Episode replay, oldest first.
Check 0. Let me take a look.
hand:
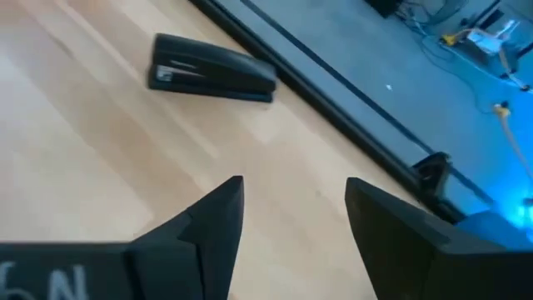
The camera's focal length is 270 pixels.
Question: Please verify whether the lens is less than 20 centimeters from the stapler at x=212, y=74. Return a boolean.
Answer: False

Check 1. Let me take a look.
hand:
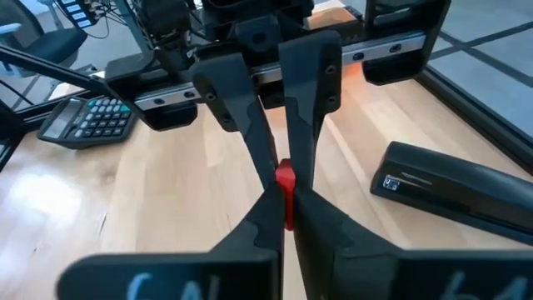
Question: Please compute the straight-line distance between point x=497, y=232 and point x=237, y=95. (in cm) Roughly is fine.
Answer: Just about 26 centimeters.

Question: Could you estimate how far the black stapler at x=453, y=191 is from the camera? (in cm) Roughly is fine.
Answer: Maybe 24 centimeters.

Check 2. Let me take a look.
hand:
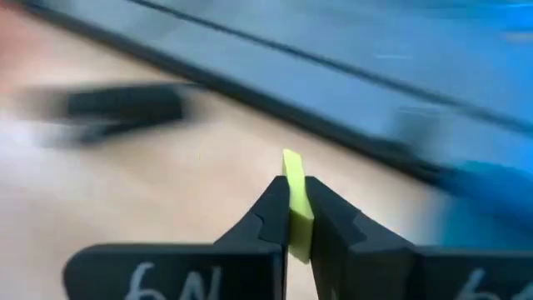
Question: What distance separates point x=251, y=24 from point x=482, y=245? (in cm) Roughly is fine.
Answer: Straight line: 163 centimeters.

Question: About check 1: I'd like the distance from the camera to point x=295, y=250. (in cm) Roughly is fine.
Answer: That's 27 centimeters.

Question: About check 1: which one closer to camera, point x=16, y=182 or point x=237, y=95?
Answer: The closer one is point x=237, y=95.

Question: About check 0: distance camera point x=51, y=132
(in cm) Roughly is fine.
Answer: Roughly 26 centimeters from the viewpoint.

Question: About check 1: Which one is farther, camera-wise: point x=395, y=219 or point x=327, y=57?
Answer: My answer is point x=395, y=219.

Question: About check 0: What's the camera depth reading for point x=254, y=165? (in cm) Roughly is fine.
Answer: It's about 31 centimeters away.

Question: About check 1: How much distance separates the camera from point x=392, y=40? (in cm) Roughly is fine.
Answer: Point x=392, y=40 sits about 15 centimeters away.

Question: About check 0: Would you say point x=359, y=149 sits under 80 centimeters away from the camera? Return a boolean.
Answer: True

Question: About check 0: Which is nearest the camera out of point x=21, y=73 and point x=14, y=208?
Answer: Looks like point x=14, y=208.

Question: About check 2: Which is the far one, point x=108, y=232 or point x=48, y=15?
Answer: It's point x=48, y=15.

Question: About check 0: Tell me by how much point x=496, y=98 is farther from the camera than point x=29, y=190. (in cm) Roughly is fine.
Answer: Just about 210 centimeters.

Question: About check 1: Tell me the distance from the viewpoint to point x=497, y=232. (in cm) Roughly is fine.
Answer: About 24 centimeters from the camera.

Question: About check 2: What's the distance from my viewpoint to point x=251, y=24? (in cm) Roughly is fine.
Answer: Around 161 centimeters.

